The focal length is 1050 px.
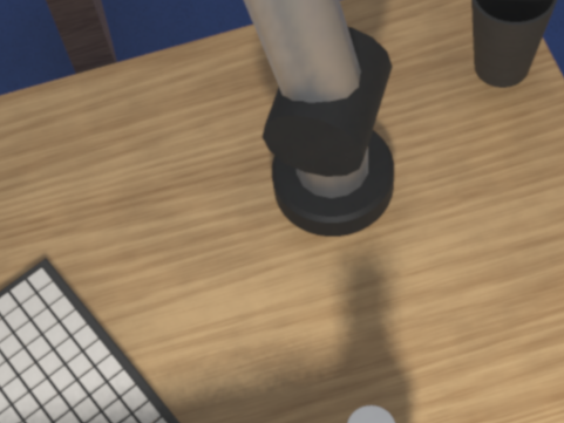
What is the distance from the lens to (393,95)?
1.051 m

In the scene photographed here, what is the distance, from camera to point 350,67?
82.6 cm

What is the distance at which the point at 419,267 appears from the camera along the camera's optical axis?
956 millimetres

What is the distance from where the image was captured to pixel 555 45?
6.704 ft

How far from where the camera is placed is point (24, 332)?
935 millimetres

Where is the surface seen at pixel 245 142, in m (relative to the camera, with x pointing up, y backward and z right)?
(0.068, -1.038, -0.036)

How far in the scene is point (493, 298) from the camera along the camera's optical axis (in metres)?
0.935

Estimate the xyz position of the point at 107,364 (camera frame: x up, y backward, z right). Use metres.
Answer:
(-0.134, -0.913, -0.153)

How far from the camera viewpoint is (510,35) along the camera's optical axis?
0.961 meters

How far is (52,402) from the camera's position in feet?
2.952

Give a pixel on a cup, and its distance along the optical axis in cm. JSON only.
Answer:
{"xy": [509, 2], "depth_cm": 102.2}
